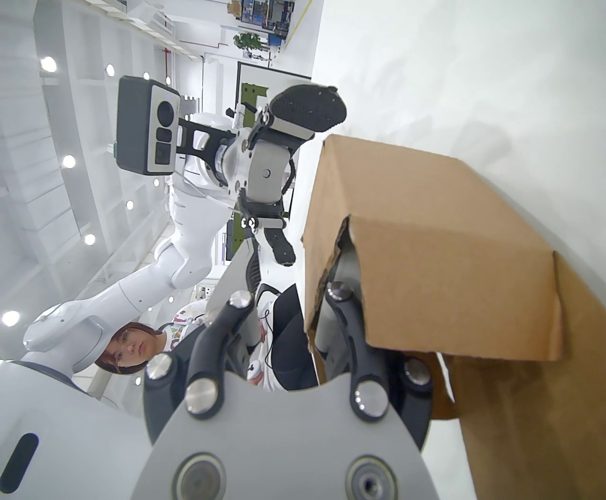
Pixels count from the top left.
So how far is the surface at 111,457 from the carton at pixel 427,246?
Roughly 0.501 m.
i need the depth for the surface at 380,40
Roughly 0.213 m.
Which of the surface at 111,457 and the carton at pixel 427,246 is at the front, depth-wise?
The carton at pixel 427,246.
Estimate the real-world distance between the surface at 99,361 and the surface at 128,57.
Roughly 5.588 m.
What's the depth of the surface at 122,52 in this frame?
Roughly 3.760 m.
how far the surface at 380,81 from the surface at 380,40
Roughly 0.044 m.
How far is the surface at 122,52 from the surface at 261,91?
Roughly 5.236 m.
